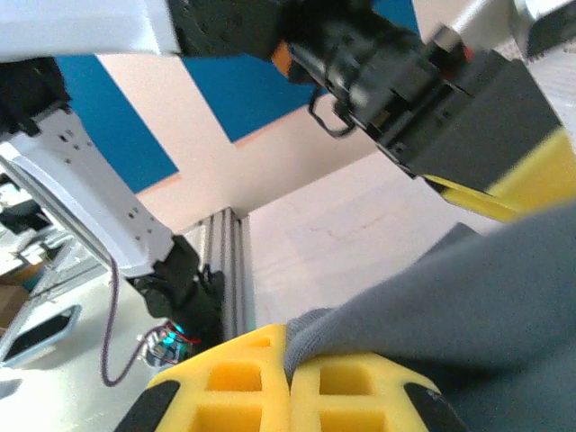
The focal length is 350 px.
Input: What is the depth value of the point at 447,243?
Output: 429 mm
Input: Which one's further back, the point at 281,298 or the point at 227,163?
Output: The point at 227,163
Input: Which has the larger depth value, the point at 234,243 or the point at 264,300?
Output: The point at 234,243
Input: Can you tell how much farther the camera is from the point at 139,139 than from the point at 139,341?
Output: 116 mm
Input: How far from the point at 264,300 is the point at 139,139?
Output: 398 mm
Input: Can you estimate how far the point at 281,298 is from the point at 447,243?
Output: 231 mm
